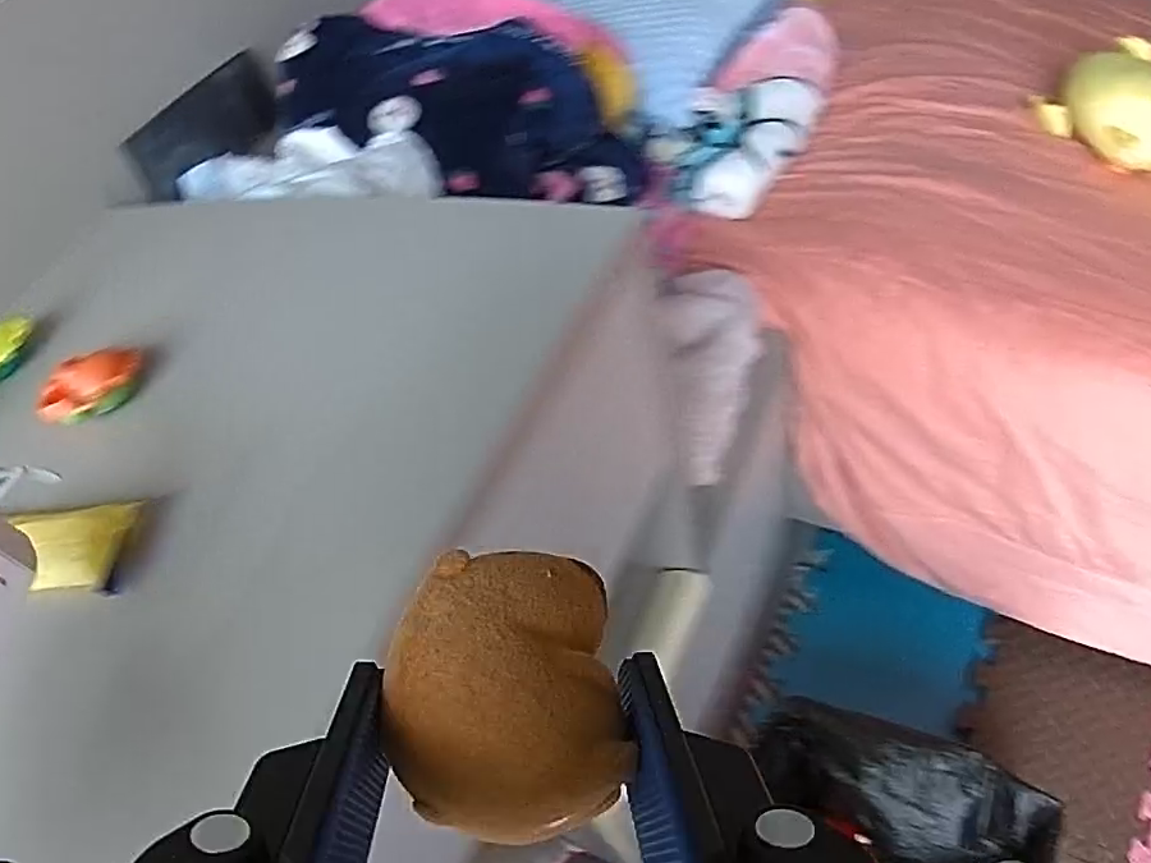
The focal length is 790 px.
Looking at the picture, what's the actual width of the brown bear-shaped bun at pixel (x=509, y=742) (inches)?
1.3 in, roughly.
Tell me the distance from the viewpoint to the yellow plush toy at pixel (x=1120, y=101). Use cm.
It's roughly 61.7 cm from the lens.
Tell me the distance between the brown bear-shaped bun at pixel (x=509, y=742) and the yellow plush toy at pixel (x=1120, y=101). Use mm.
1012 mm
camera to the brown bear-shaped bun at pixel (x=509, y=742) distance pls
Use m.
That's 0.103 m.
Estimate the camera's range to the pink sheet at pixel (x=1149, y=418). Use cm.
Looks like 54.2 cm.
